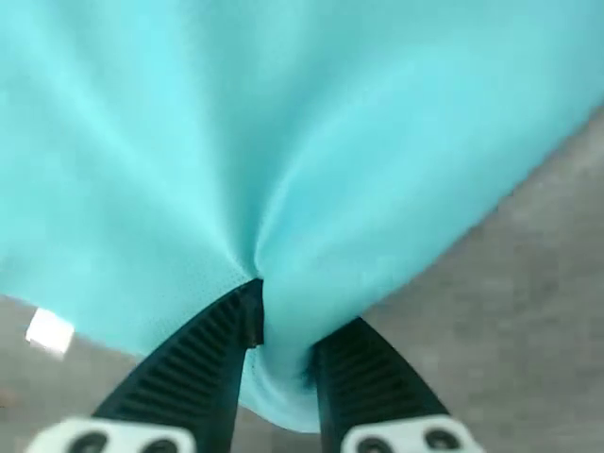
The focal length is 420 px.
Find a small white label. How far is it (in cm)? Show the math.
Position in the image: (50, 331)
Opposite edges: (30, 322), (70, 345)
Apparent span = √((70 - 30)² + (345 - 322)²) = 46 px
Physical span ≈ 1.8 cm
Depth = focal length · physical span / apparent span = 420 · 1.8 / 46 = 16.4 cm
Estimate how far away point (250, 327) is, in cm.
11.3
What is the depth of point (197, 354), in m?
0.097
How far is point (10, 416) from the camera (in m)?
0.210
